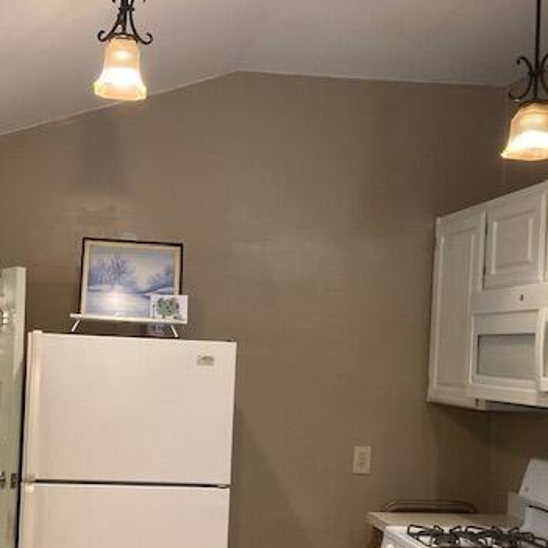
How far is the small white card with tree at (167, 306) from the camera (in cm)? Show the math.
Opposite edges: (150, 308), (188, 308)
Real size ≈ 14.7 cm
Apparent size = 188 - 150 = 38 px
Focal length ≈ 820 px
Depth = focal length × real size / apparent size = 820 × 14.7 / 38 = 317.2 cm
